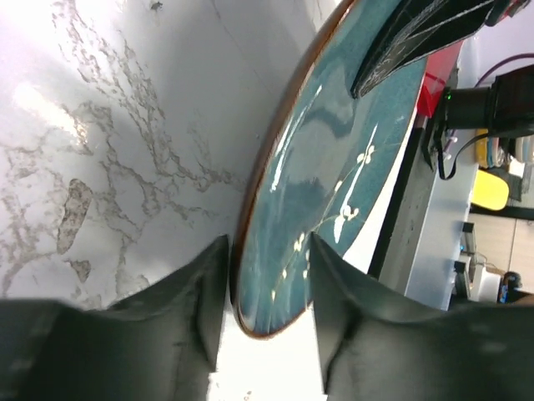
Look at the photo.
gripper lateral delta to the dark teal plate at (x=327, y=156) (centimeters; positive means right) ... +4
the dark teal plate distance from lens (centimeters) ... 22
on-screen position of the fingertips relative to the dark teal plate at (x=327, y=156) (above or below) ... below
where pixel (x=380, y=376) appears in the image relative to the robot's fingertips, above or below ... below
